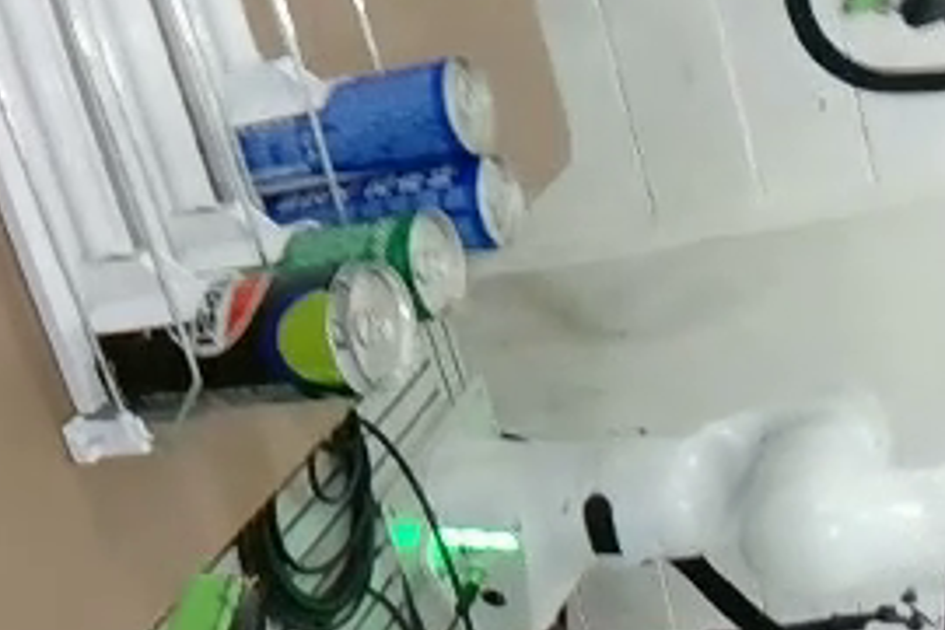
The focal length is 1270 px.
How much distance separates the camera from the blue-and-white can @ (414, 113)?
A: 61.3 cm B: 123.4 cm
A: 61.3 cm
Edge to edge, how wide is the blue-and-white can @ (414, 113)?
A: 4.6 cm B: 9.9 cm
A: 4.6 cm
Tell me the actual length of the blue-and-white can @ (414, 113).
A: 59.3 cm B: 28.2 cm C: 13.4 cm
C: 13.4 cm
